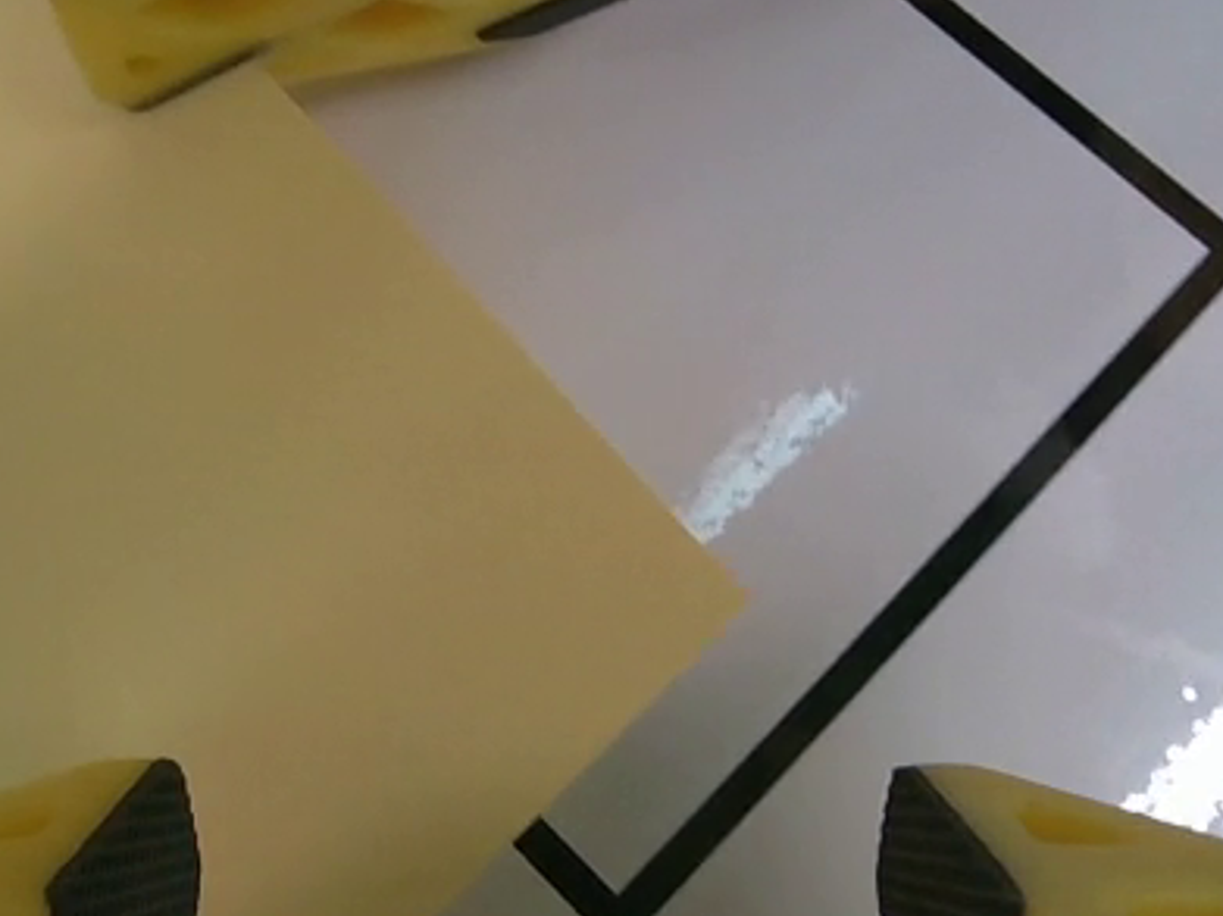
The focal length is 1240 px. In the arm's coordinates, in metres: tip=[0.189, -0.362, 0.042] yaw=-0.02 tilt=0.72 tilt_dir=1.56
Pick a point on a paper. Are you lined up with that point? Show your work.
Paper: pixel (1, 432)
Going straight down, the gripper lands at: (537, 789)
Error right in the picture ~ -0.059 m
Error up in the picture ~ 0.037 m
Picture right, in the arm's axes = (cos(yaw), sin(yaw)) = (cos(-0.02), sin(-0.02)) = (1.000, -0.020)
Picture up, in the arm's axes = (-sin(yaw), cos(yaw)) = (0.020, 1.000)
Move = error right * picture right + error up * picture up = -0.059 * (1.000, -0.020) + 0.037 * (0.020, 1.000) = (-0.058, 0.038) m
Target = tip + move = (0.189, -0.362) + (-0.058, 0.038) = (0.131, -0.324) m
Length of the move = sqrt((-0.058)**2 + 0.038**2) = 0.069 m
Lined up (within 0.02 m)? 0.069 >= 0.02, so no
